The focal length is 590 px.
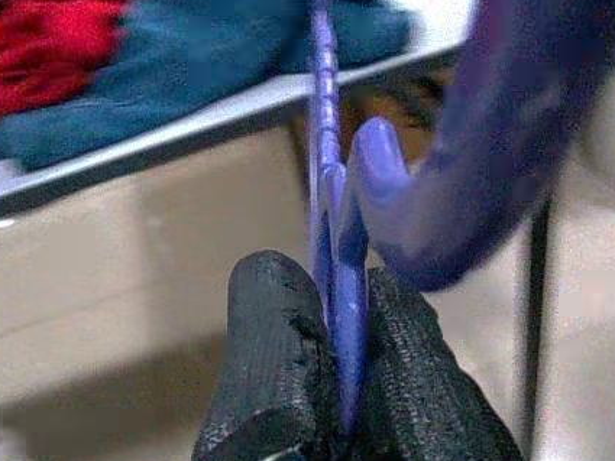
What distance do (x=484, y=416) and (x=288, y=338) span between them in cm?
2.3

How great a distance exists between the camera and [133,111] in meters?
0.416

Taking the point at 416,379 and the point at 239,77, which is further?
the point at 239,77

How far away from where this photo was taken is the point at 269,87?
0.439 metres

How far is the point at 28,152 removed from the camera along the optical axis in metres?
0.402

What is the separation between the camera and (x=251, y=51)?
432mm

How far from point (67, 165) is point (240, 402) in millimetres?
391

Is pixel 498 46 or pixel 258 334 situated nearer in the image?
pixel 498 46

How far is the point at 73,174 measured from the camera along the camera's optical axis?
403 millimetres

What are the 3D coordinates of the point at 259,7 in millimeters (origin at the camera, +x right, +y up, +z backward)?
(-36, 164, -433)

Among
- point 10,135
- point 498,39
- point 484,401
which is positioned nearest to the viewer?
point 498,39

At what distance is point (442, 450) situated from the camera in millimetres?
57

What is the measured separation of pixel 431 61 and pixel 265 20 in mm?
126

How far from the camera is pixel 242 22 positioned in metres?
0.435

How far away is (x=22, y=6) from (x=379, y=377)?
47.6 centimetres

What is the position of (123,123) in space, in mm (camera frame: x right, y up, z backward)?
(-133, 77, -414)

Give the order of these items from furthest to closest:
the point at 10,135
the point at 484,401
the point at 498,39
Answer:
1. the point at 10,135
2. the point at 484,401
3. the point at 498,39

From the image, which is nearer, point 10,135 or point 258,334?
point 258,334

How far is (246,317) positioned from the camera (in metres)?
0.073

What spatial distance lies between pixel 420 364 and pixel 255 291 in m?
0.024

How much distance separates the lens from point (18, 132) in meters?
0.401

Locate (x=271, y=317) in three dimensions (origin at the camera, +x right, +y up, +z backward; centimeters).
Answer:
(-0.5, -1.1, -7.1)

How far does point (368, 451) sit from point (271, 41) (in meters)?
0.409
